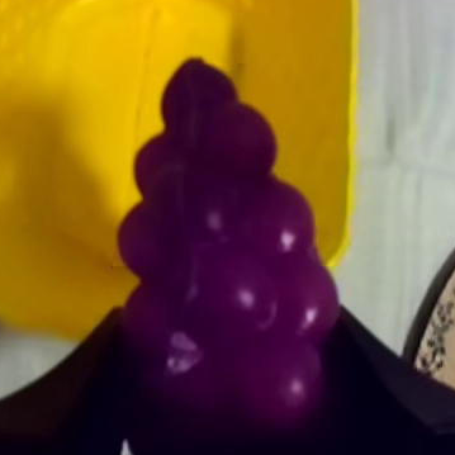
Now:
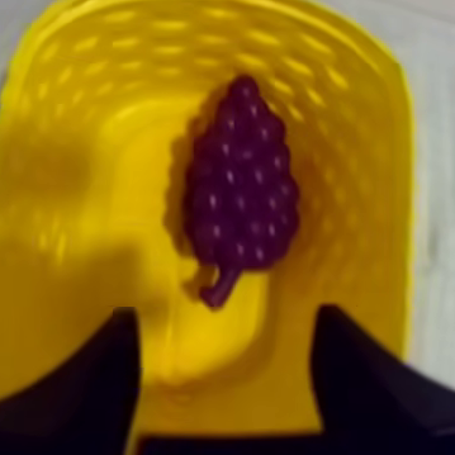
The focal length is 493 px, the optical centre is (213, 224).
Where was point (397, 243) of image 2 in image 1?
[340, 98]
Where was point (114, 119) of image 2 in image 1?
[74, 7]
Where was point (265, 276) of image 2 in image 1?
hidden
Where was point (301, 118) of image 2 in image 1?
[254, 4]
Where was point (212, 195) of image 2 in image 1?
moved
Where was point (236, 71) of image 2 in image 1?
out of view
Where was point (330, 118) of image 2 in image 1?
[281, 0]
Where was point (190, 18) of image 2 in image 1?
out of view
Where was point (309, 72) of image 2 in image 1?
out of view
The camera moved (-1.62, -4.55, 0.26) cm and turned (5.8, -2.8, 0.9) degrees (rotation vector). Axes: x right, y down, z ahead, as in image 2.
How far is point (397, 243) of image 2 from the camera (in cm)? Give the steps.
Same point in image 1: (340, 98)
Lens distortion: too large to triangulate
Depth by eye ≈ 21.2 cm
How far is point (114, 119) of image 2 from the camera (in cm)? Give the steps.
Same point in image 1: (74, 7)
Lens distortion: too large to triangulate
Depth by eye ≈ 31.3 cm
